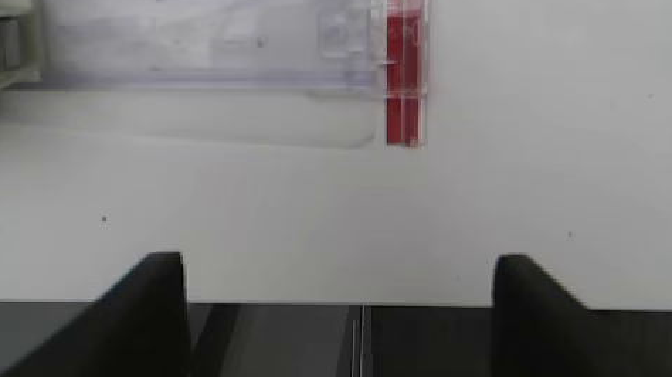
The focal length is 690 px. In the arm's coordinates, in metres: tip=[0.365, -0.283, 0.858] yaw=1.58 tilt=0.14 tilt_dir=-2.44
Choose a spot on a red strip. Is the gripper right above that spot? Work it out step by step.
Red strip: pixel (404, 54)
Where the gripper would land: (366, 138)
Error right in the picture ≈ 0.011 m
Error up in the picture ≈ 0.027 m
Picture right, in the arm's axes = (cos(yaw), sin(yaw)) = (cos(1.58), sin(1.58)) = (-0.009, 1.000)
Picture up, in the arm's axes = (-sin(yaw), cos(yaw)) = (-1.000, -0.009)
Move = error right * picture right + error up * picture up = 0.011 * (-0.009, 1.000) + 0.027 * (-1.000, -0.009) = (-0.027, 0.011) m
New position = tip + move = (0.365, -0.283) + (-0.027, 0.011) = (0.338, -0.272) m
Distance to move = sqrt((-0.027)^2 + 0.011^2) = 0.029 m
Lined up (within 0.02 m)? 0.029 >= 0.02, so no
